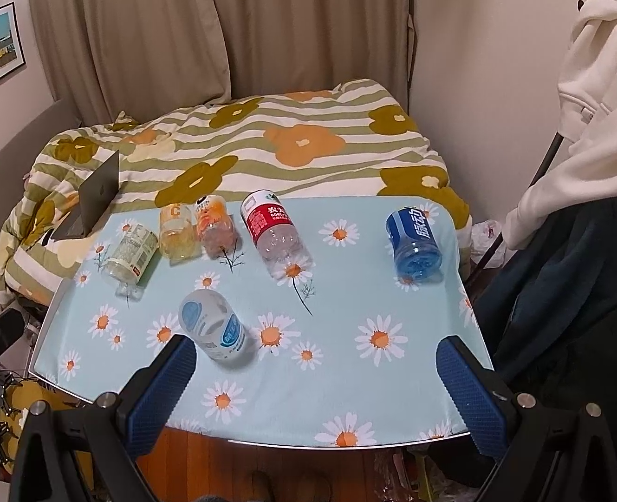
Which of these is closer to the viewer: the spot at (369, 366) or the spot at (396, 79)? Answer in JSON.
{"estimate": "spot at (369, 366)"}
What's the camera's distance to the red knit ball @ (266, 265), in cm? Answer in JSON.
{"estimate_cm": null}
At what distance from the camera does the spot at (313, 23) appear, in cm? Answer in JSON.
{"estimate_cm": 113.6}
